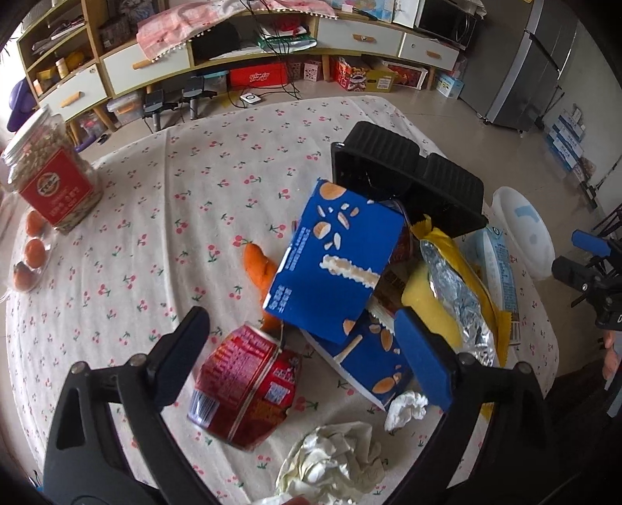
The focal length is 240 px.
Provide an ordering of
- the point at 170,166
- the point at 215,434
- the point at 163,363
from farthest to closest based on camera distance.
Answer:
the point at 170,166 → the point at 215,434 → the point at 163,363

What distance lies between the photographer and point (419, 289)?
0.14m

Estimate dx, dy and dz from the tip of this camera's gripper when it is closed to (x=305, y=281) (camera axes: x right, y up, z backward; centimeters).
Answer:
(0.3, 1.2, -1.3)

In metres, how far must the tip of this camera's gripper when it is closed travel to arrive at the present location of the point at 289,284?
0.02

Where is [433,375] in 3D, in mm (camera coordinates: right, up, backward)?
(48, -47, -67)

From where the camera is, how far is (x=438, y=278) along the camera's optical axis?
4.85 inches

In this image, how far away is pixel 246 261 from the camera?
0.19m

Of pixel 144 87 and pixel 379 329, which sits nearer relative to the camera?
pixel 379 329

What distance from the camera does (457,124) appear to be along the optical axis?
1.00m

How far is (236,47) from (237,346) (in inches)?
45.22

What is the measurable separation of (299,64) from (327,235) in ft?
3.97

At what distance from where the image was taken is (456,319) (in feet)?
0.38

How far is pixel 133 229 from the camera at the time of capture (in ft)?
0.68

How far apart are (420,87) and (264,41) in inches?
39.81

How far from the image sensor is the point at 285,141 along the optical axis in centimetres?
28.4

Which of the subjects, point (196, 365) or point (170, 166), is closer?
point (196, 365)

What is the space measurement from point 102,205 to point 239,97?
3.021ft

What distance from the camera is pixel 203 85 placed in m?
0.78

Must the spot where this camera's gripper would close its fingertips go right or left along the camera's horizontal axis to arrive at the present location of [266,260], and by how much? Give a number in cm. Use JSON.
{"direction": "left", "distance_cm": 2.8}

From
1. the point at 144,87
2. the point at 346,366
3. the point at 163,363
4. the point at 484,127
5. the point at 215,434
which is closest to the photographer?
the point at 163,363

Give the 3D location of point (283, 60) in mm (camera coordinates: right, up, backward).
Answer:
(-80, 876, -894)

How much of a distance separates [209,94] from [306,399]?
1091mm

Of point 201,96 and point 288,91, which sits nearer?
point 201,96

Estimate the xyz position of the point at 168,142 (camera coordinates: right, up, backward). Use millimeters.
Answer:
(-182, 140, -271)

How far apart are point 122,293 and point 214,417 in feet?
0.48

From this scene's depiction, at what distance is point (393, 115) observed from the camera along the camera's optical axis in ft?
1.14

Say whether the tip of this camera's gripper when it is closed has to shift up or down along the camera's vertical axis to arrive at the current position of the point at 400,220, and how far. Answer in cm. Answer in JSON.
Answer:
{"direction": "up", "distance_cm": 4.9}
